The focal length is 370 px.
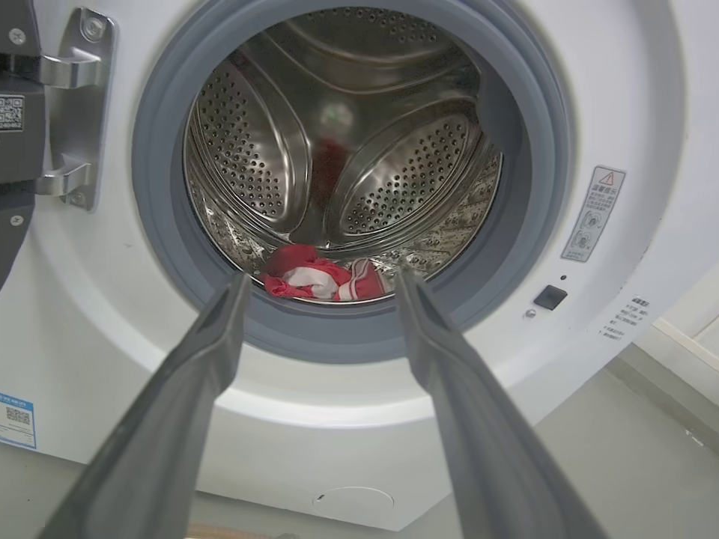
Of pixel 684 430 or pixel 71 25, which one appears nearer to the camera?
pixel 71 25

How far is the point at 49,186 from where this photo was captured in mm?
234

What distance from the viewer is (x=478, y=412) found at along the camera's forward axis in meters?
0.067

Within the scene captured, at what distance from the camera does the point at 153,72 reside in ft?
0.777

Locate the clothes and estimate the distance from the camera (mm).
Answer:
(320, 274), 468 mm

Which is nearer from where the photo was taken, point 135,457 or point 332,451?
point 135,457

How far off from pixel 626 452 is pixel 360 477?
1054 mm

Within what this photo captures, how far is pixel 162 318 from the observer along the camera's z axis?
1.153ft

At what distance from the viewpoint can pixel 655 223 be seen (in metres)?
0.305

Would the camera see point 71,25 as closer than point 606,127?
Yes

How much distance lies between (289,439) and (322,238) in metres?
0.412

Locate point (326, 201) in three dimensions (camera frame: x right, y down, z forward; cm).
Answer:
(-6.6, -13.2, 71.1)

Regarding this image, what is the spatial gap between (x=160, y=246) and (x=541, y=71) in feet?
1.049

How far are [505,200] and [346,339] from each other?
208 mm

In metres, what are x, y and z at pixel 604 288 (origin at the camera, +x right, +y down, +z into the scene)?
(0.219, 0.017, 0.346)

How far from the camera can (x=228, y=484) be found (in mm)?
490

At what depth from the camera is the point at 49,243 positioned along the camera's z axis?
11.28 inches

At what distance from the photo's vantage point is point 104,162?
265 millimetres
